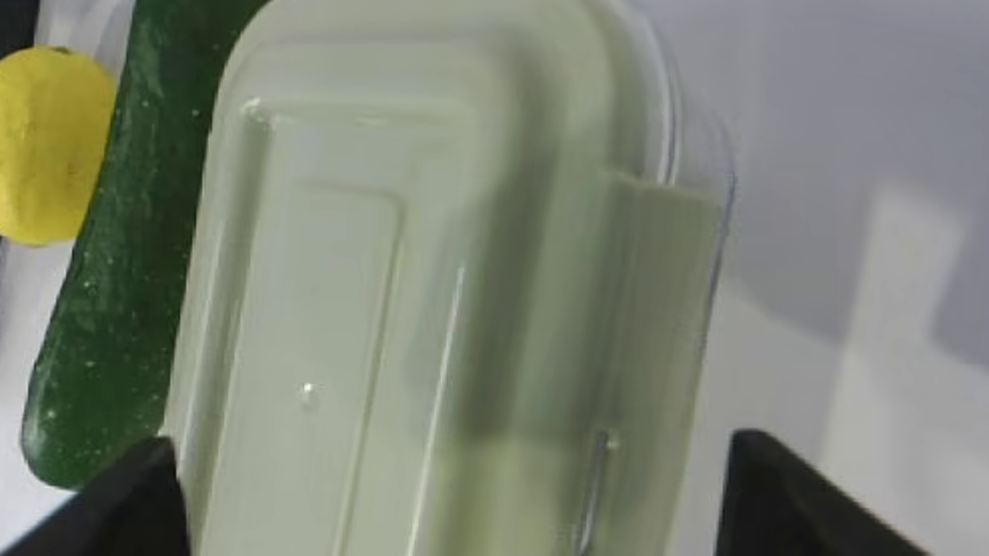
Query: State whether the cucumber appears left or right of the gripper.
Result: Left.
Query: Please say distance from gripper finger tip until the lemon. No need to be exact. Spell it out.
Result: Twenty-seven centimetres.
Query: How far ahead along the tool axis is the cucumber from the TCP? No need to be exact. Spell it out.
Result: Fourteen centimetres.
